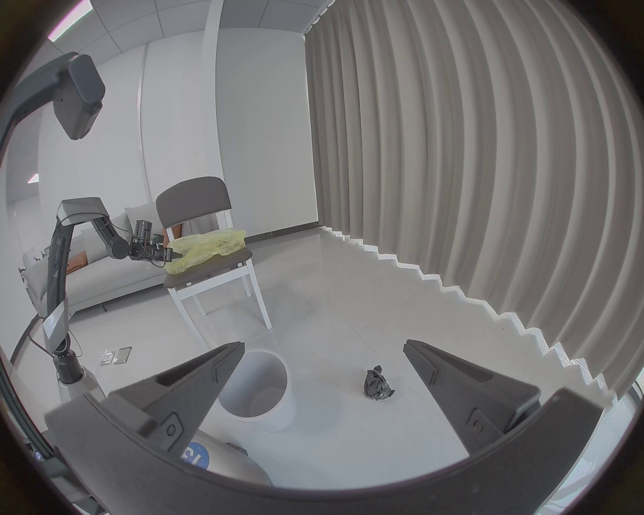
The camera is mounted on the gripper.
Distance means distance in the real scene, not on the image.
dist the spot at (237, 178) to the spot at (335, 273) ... 1.58 m
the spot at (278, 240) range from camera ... 2.17 m
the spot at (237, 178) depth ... 1.81 m
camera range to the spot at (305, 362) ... 0.69 m
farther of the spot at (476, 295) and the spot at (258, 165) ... the spot at (258, 165)
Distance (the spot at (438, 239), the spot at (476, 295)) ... 0.44 m
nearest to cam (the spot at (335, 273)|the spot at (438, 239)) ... the spot at (438, 239)
